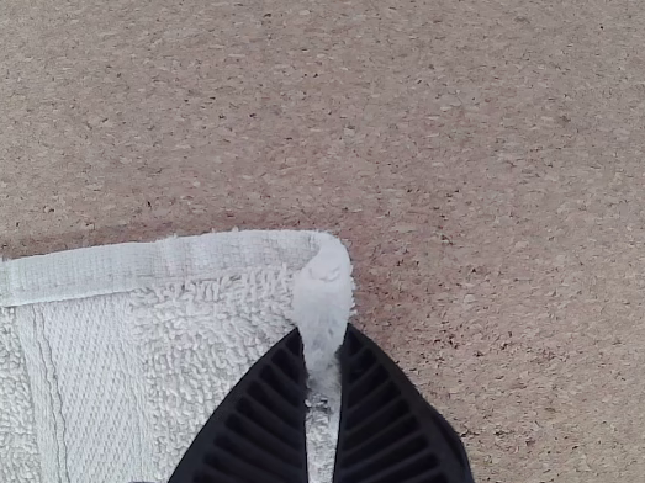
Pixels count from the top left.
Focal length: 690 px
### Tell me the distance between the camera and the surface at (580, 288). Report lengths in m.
Looks like 0.125 metres.

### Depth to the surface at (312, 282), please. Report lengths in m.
0.124 metres, roughly.

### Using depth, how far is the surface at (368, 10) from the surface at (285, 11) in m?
About 0.016 metres apart.

